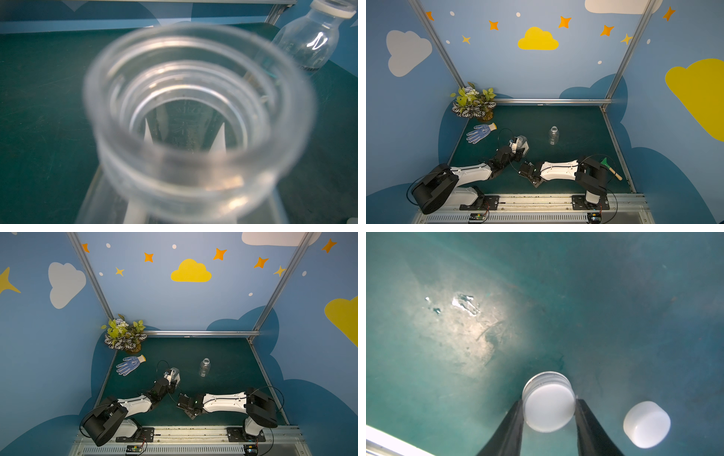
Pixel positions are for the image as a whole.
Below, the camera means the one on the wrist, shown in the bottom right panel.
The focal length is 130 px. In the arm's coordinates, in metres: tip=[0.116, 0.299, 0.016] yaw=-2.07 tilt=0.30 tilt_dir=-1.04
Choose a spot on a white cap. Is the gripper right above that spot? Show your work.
White cap: pixel (549, 412)
Spot straight below the gripper: (546, 408)
Offset right in the image ≈ 0.001 m
Offset up in the image ≈ 0.003 m
Image right, in the arm's axes = (cos(yaw), sin(yaw)) = (cos(-2.07), sin(-2.07)) = (-0.479, -0.878)
Image up, in the arm's axes = (-sin(yaw), cos(yaw)) = (0.878, -0.479)
Move = offset right × image right + offset up × image up = 0.001 × (-0.479, -0.878) + 0.003 × (0.878, -0.479) = (0.002, -0.002) m
New position = tip + move = (0.116, 0.299) + (0.002, -0.002) = (0.118, 0.297) m
Distance to move = √(0.002² + (-0.002)²) = 0.003 m
Lined up (within 0.02 m)? 0.003 < 0.02, so yes
